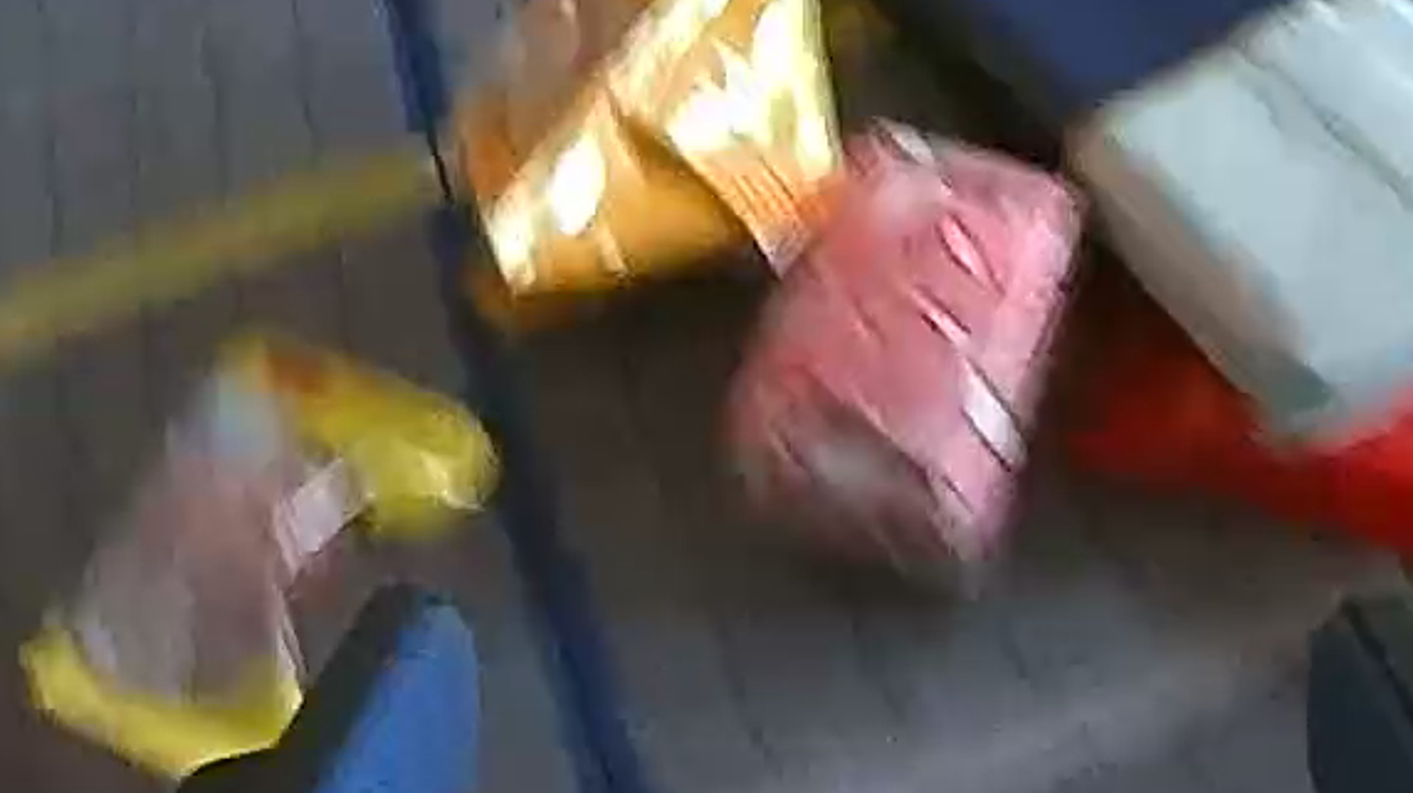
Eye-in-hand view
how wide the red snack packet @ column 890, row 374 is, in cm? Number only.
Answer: 3.3
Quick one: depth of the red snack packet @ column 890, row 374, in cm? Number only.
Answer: 17.5
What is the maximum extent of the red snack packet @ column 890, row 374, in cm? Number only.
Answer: 5.1
